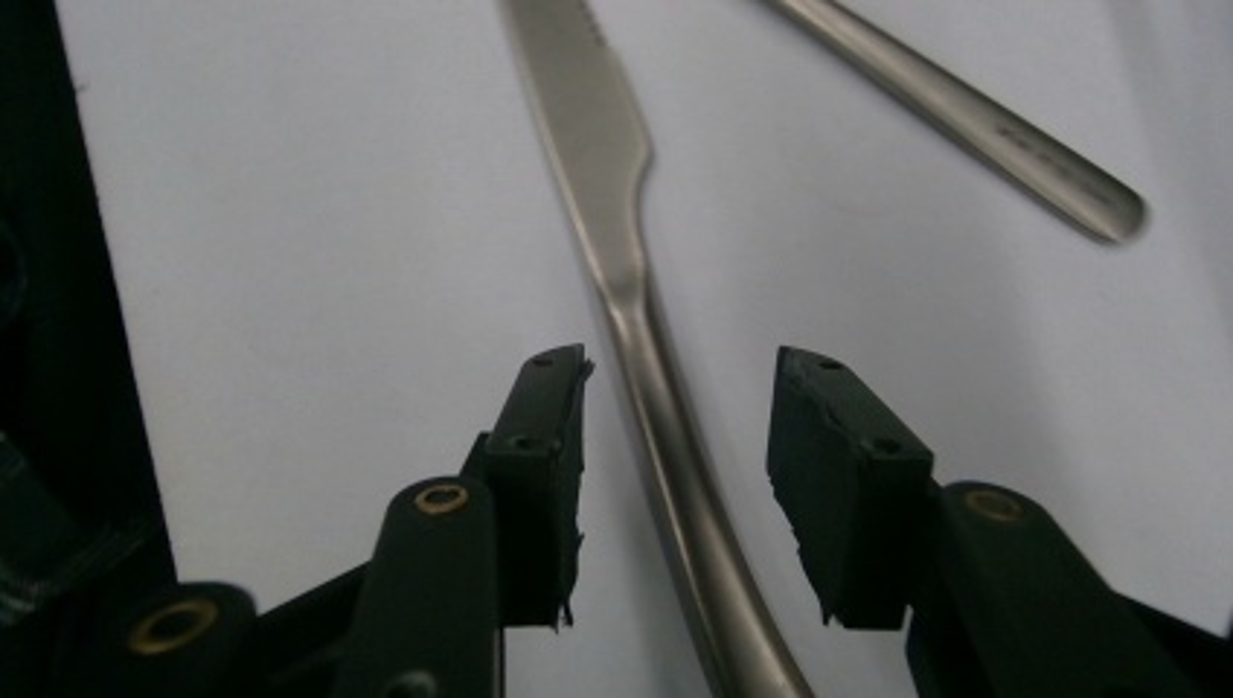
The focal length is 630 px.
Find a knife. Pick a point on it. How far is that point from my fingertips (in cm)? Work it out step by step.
Where the fingertips would meet: pixel (665, 386), depth ≈ 11.2 cm
Knife: pixel (1077, 190), depth ≈ 13.3 cm
Forward = object depth − fingertip depth = 13.3 − 11.2 = 2.1 cm
Right of the fingertips ≈ 8.9 cm
Down from the fingertips ≈ -4.0 cm
Total distance = √(forward² + right² + down²) = √(2.1² + 8.9² + (-4.0)²) = 10.0 cm
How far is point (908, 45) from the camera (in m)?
0.137
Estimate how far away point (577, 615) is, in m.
0.128
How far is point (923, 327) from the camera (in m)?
0.133
